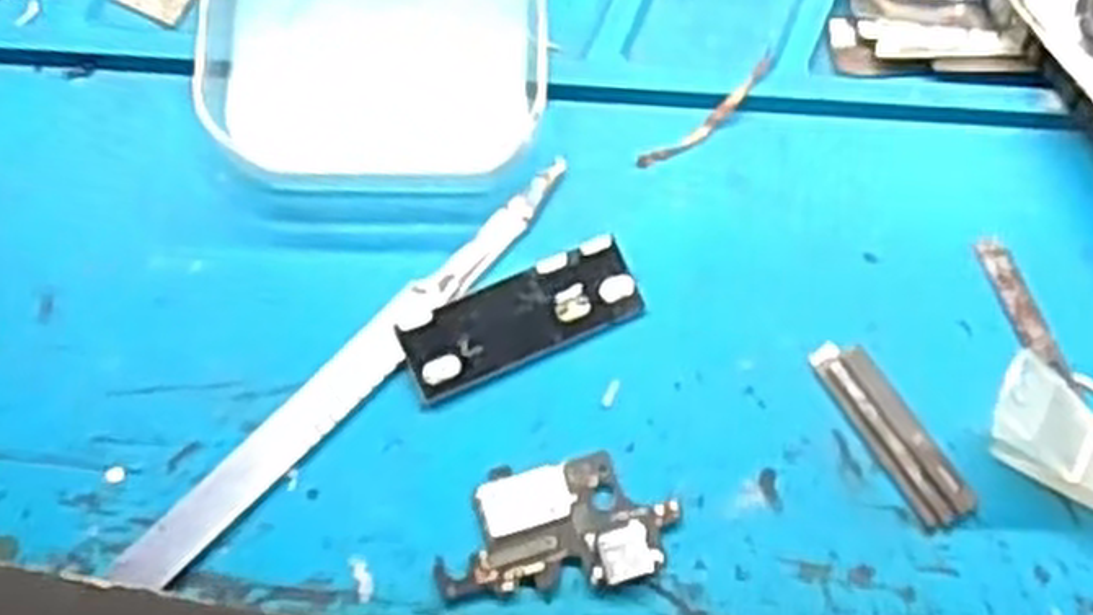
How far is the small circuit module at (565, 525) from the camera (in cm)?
22.2
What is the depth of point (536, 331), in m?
0.231
